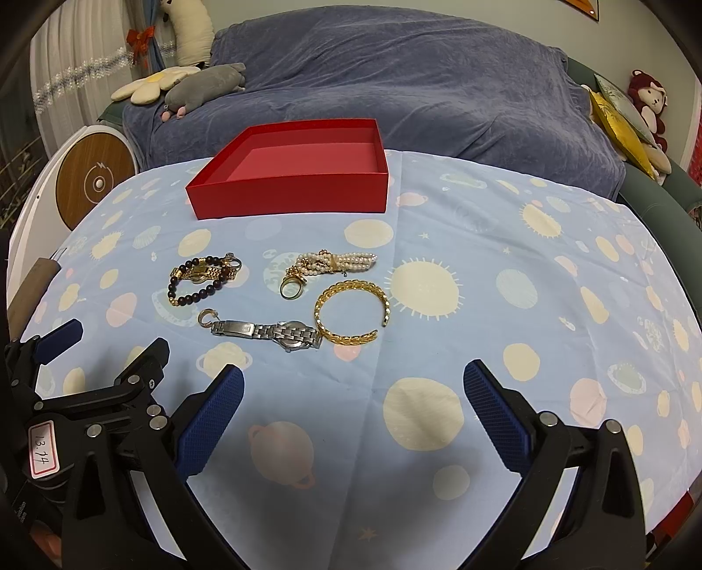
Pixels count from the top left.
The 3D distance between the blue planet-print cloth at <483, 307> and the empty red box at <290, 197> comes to 224 millimeters.
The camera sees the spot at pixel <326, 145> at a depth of 440 millimeters.
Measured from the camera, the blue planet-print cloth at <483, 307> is 209 millimeters away.
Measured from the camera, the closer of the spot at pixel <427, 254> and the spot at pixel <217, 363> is the spot at pixel <217, 363>.
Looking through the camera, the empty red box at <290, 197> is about 281 millimeters away.
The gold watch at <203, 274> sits 232 millimeters from the camera.
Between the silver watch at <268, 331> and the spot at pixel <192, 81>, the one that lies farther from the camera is the spot at pixel <192, 81>.
